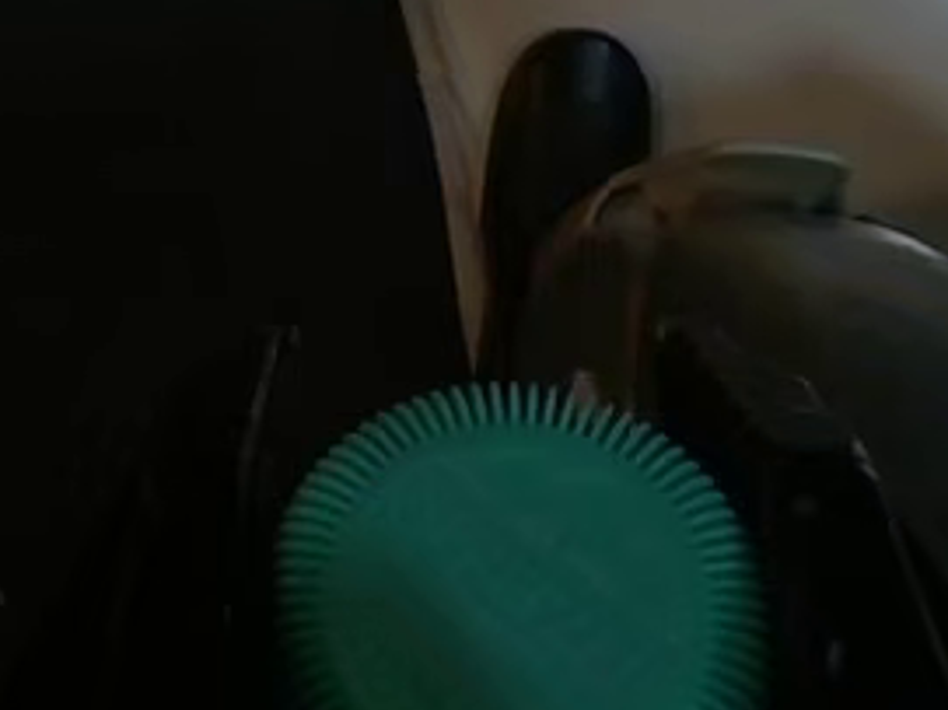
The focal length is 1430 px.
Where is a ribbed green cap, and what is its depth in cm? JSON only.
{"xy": [519, 673], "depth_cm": 7.7}
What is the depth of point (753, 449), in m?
0.089
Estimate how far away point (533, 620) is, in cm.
7.8
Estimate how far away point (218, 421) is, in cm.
9.1
